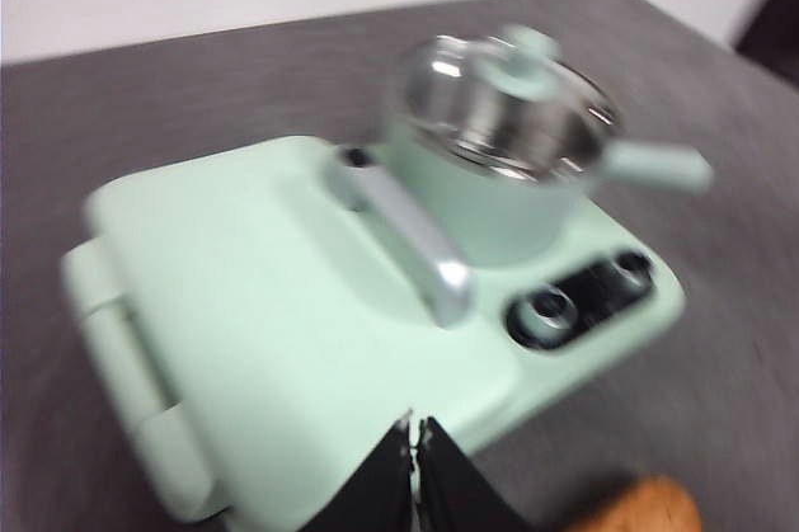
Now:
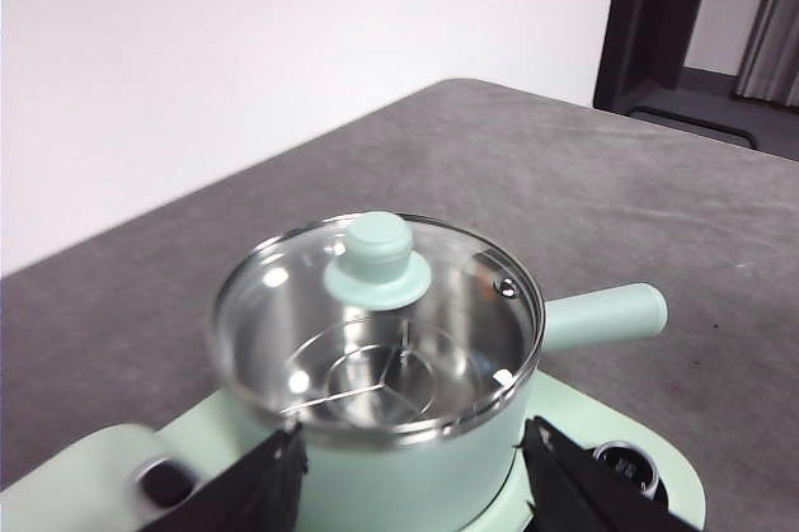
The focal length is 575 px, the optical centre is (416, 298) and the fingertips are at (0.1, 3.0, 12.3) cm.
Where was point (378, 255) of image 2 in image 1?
[526, 53]
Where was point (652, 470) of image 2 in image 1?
[649, 275]
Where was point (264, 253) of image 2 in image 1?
[438, 45]
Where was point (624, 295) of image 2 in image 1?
[678, 153]
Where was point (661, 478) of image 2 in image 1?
[654, 282]
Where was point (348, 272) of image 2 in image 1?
[496, 65]
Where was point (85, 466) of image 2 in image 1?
[284, 149]
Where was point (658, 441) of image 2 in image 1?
[660, 262]
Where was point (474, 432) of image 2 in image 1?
[544, 189]
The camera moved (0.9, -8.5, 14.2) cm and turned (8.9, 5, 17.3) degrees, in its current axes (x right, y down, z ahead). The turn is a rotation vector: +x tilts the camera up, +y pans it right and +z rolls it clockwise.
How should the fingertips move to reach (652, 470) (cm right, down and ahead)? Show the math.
In image 1: (649, 275)
Lens distortion: small
Corrected for the turn = (649, 275) rotated by (-8.9, -5, -17.3) degrees = (589, 304)
Shift in y = 304 − 470 = -166 px
Pixels from centre = 304 − 298 = 6 px
Depth = (focal length × move down − pixels from centre × move ahead) ÷ shift = (575 × (-8.5) − 6 × 14.2) ÷ (-166) = (-4887.5 − 85.2) ÷ (-166) = -4972.7 ÷ (-166) = 30.0 cm
Right of the camera = (x − centre x) × depth ÷ focal length = (652 − 416) × 30.0 ÷ 575 = 12.3 cm
Down from the camera = (y − centre y) × depth ÷ focal length = (470 − 298) × 30.0 ÷ 575 = 9.0 cm
Offset = (right, down, depth) − fingertips = (12.3, 9.0, 30.0) − (0.1, 3.0, 12.3) = (12.2, 6.0, 17.7) cm
Between the fingers? no
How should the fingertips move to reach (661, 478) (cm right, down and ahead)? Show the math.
In image 1: (654, 282)
Lens distortion: small
Corrected for the turn = (654, 282) rotated by (-8.9, -5, -17.3) degrees = (596, 309)
Shift in y = 309 − 478 = -169 px
Pixels from centre = 309 − 298 = 11 px
Depth = (focal length × move down − pixels from centre × move ahead) ÷ shift = (575 × (-8.5) − 11 × 14.2) ÷ (-169) = (-4887.5 − 156.2) ÷ (-169) = -5043.7 ÷ (-169) = 29.8 cm
Right of the camera ≈ 12.6 cm
Down from the camera ≈ 9.3 cm
Offset = (right, down, depth) − fingertips = (12.6, 9.3, 29.8) − (0.1, 3.0, 12.3) = (12.5, 6.3, 17.5) cm
Between the fingers? no
